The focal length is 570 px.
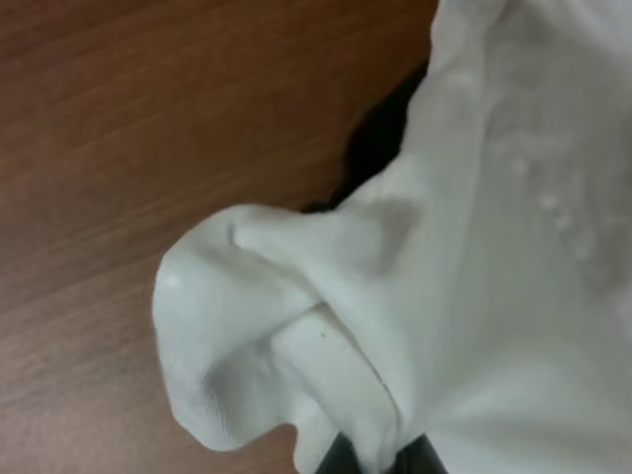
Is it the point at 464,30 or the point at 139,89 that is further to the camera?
the point at 139,89

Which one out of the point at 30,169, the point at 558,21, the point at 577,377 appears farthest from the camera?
the point at 30,169

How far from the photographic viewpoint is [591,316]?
0.764 ft

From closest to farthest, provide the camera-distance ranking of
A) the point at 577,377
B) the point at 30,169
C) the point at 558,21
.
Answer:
the point at 577,377 → the point at 558,21 → the point at 30,169

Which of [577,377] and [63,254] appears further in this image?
[63,254]

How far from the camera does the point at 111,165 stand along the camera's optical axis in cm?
30.3

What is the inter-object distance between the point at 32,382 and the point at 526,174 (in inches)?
10.33

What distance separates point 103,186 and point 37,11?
10.8 centimetres

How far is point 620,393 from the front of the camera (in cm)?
22.7

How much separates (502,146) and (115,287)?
0.201 metres

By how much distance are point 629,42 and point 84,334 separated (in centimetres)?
29.7

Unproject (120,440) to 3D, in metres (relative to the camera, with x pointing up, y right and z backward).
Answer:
(-0.099, -0.094, -0.283)

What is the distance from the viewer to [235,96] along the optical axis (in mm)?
294

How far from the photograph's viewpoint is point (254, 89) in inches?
11.52

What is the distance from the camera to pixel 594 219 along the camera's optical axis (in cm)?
24.0

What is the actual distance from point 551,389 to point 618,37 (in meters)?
0.162

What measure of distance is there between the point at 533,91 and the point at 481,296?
3.91 inches

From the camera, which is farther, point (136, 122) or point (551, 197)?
point (136, 122)

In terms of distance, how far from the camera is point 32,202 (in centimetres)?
31.0

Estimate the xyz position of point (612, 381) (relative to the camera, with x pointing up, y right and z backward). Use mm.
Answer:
(-62, 127, -228)

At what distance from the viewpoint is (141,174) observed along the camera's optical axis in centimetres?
29.9

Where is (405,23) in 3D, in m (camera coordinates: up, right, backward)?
(0.107, 0.045, -0.280)

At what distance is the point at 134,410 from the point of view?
0.284 metres
